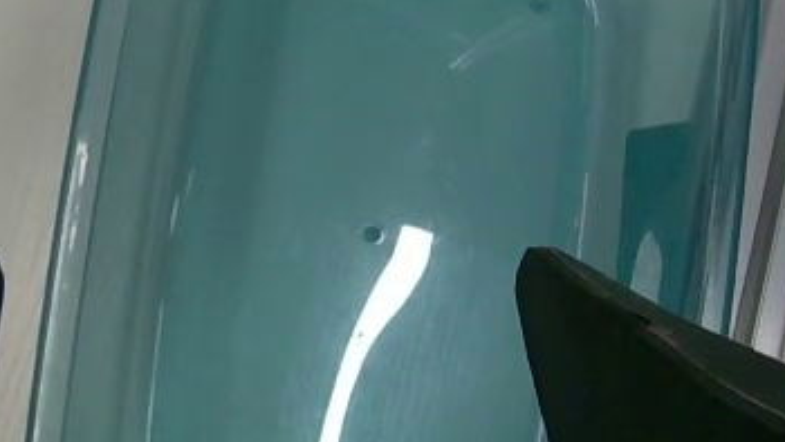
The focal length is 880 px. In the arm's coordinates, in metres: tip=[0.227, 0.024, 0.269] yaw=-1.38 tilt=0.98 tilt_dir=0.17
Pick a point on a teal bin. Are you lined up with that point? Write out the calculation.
Teal bin: at (425, 25)
Where the gripper would land if lowered vertically: (247, 246)
Error right in the image ≈ 0.083 m
Error up in the image ≈ 0.103 m
Image right, in the arm's axes = (cos(yaw), sin(yaw)) = (cos(-1.38), sin(-1.38)) = (0.190, -0.982)
Image up, in the arm's axes = (-sin(yaw), cos(yaw)) = (0.982, 0.190)
Move = error right × image right + error up × image up = 0.083 × (0.190, -0.982) + 0.103 × (0.982, 0.190) = (0.117, -0.062) m
Goal = tip + move = (0.227, 0.024) + (0.117, -0.062) = (0.344, -0.038) m
Length of the move = √(0.117² + (-0.062)²) = 0.132 m
Lined up (within 0.02 m)? 0.132 ≥ 0.02, so no
